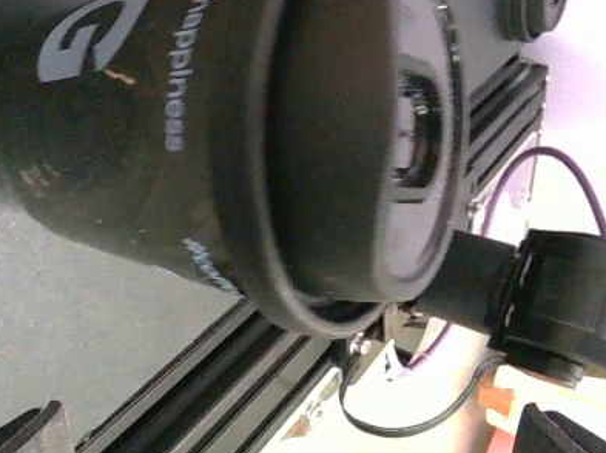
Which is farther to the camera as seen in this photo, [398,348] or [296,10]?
[398,348]

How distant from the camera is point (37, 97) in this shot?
0.138 metres

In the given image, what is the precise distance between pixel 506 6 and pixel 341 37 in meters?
0.415

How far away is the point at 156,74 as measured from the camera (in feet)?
0.363

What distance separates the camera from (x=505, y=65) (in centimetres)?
56.0

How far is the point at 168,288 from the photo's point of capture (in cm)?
23.5

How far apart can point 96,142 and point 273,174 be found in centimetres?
4.5

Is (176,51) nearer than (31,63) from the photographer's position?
Yes

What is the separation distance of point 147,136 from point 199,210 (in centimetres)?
1.8

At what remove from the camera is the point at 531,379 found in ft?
2.250

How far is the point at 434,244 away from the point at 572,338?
0.226m

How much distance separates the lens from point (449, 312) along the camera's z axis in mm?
389

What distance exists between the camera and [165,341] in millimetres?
241

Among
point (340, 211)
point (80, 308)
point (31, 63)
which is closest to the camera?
point (340, 211)

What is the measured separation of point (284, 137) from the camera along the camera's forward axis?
0.099 meters

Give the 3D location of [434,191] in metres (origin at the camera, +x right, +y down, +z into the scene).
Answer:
(0.029, -0.008, 0.137)

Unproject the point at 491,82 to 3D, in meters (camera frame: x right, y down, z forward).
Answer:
(0.161, -0.124, 0.525)

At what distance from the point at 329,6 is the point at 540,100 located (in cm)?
58.6

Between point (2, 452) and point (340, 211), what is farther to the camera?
point (340, 211)

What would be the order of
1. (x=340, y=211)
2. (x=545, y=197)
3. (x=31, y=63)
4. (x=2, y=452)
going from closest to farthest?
(x=2, y=452) < (x=340, y=211) < (x=31, y=63) < (x=545, y=197)

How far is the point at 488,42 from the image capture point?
0.463 meters

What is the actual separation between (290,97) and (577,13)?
58.1cm

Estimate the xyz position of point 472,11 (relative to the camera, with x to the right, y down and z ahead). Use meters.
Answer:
(0.117, -0.148, 0.420)
